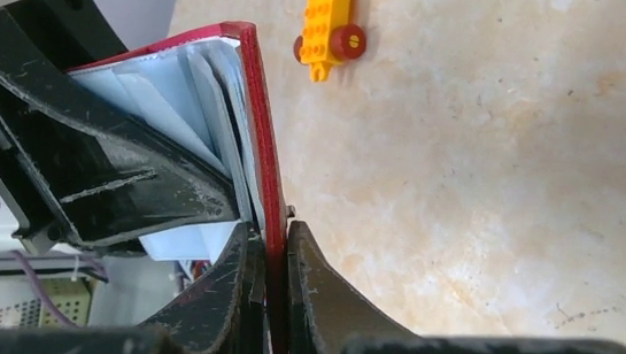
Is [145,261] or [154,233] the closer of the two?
[154,233]

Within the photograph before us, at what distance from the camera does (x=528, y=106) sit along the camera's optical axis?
285 mm

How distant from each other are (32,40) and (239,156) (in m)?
0.108

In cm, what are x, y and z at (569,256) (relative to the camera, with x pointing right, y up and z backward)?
(13.3, -4.1, -26.5)

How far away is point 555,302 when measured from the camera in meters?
0.269

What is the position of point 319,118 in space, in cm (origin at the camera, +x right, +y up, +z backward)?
(0.5, 5.0, -42.6)

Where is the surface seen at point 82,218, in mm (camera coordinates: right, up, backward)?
(-96, -17, -202)

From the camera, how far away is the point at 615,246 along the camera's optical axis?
9.78 inches

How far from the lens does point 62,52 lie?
0.656ft

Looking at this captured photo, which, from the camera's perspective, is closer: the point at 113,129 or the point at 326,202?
the point at 113,129

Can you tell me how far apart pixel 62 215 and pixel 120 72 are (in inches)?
2.71

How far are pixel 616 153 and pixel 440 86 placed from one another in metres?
0.116

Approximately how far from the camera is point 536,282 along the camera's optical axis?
0.277 meters

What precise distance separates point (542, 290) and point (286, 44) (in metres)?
0.310

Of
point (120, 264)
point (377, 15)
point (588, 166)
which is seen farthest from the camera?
point (120, 264)

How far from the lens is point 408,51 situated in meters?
0.355

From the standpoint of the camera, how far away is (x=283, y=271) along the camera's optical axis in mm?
112

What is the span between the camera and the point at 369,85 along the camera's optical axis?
1.256ft

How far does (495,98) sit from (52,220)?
24.8 cm

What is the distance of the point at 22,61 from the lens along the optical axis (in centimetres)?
17.8

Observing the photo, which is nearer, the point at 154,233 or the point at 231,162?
the point at 231,162

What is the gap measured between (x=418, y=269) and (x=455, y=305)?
0.112ft

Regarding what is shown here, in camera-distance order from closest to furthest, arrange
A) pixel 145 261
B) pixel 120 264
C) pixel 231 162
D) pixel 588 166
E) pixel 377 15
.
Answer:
pixel 231 162
pixel 588 166
pixel 377 15
pixel 145 261
pixel 120 264
